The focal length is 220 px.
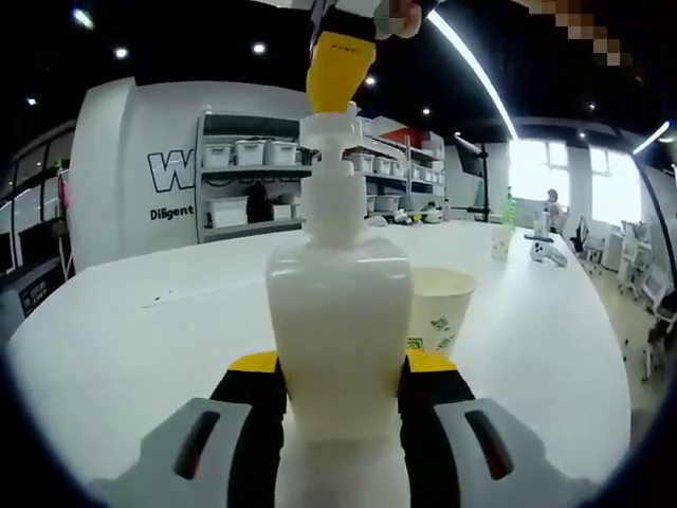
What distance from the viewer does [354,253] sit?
8.5 cm

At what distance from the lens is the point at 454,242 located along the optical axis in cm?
76.6

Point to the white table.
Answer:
(127, 339)

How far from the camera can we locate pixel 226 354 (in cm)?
20.2

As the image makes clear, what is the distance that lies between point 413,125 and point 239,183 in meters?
3.78

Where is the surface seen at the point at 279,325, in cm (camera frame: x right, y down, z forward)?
(-2.5, 2.7, 8.1)

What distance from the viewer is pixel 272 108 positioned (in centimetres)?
256.6

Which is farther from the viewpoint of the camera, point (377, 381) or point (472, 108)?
point (472, 108)

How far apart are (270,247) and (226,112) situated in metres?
1.88

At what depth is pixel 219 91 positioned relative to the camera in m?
2.01

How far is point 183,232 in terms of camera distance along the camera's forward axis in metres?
2.24

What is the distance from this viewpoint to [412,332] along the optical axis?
0.16 metres

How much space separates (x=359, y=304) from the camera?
3.13 inches

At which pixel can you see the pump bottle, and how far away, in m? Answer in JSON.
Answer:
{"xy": [339, 349], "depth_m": 0.084}

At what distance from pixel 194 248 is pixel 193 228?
2.00 meters

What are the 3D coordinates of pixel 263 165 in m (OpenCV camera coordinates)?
(-0.822, -0.918, 2.066)

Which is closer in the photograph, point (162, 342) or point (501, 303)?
point (162, 342)

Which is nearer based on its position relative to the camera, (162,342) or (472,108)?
(162,342)

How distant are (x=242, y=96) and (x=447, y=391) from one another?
340.3 centimetres
